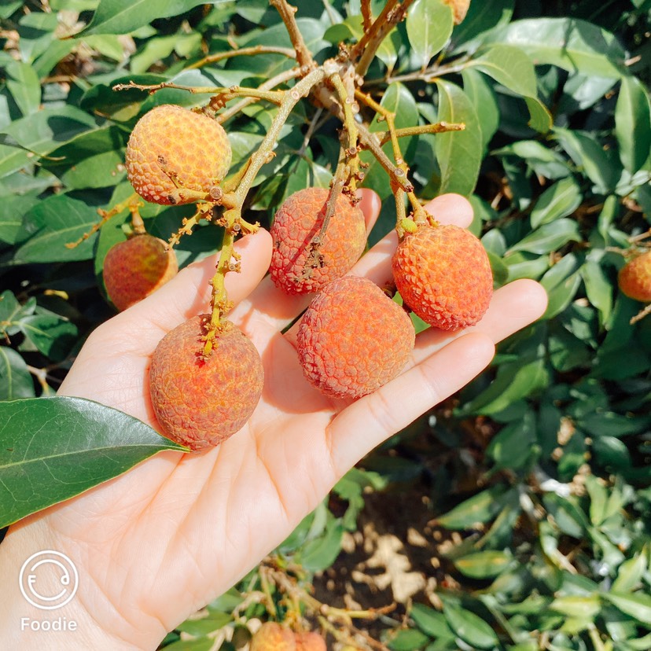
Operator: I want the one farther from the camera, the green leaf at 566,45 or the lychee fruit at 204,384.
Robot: The green leaf
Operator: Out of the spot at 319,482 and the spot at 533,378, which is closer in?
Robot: The spot at 319,482
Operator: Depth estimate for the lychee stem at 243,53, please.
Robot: Approx. 25.2 centimetres
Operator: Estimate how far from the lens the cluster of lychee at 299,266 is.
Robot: Approx. 24.2 centimetres
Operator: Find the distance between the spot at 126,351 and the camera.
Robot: Approx. 25.6 centimetres
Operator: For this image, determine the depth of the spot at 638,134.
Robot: Approx. 26.8 centimetres
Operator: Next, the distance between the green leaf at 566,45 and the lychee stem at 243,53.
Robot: Approx. 11.0 centimetres
